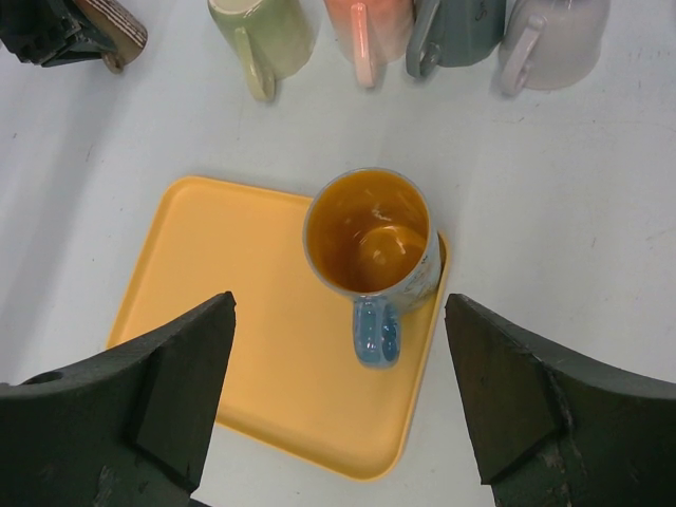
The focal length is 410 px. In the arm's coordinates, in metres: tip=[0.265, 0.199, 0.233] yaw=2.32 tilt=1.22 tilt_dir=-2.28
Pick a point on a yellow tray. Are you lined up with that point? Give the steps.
Yellow tray: at (299, 393)
Spot straight below the gripper: (417, 352)
Error right in the image ≈ -0.106 m
Error up in the image ≈ -0.031 m
Image right, in the arm's axes = (cos(yaw), sin(yaw)) = (cos(2.32), sin(2.32)) = (-0.681, 0.732)
Image up, in the arm's axes = (-sin(yaw), cos(yaw)) = (-0.732, -0.681)
Move = error right × image right + error up × image up = -0.106 × (-0.681, 0.732) + (-0.031) × (-0.732, -0.681) = (0.095, -0.056) m
New position = tip + move = (0.265, 0.199) + (0.095, -0.056) = (0.360, 0.143) m
Length of the move = √(0.095² + (-0.056)²) = 0.110 m
Lined up (within 0.02 m)? 0.110 ≥ 0.02, so no
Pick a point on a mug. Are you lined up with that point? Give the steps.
Mug: at (268, 32)
Spot straight below the gripper: (417, 352)
Error right in the image ≈ -0.116 m
Error up in the image ≈ 0.304 m
Image right, in the arm's axes = (cos(yaw), sin(yaw)) = (cos(2.32), sin(2.32)) = (-0.681, 0.732)
Image up, in the arm's axes = (-sin(yaw), cos(yaw)) = (-0.732, -0.681)
Move = error right × image right + error up × image up = -0.116 × (-0.681, 0.732) + 0.304 × (-0.732, -0.681) = (-0.144, -0.292) m
New position = tip + move = (0.265, 0.199) + (-0.144, -0.292) = (0.121, -0.093) m
Length of the move = √((-0.144)² + (-0.292)²) = 0.326 m
Lined up (within 0.02 m)? 0.326 ≥ 0.02, so no
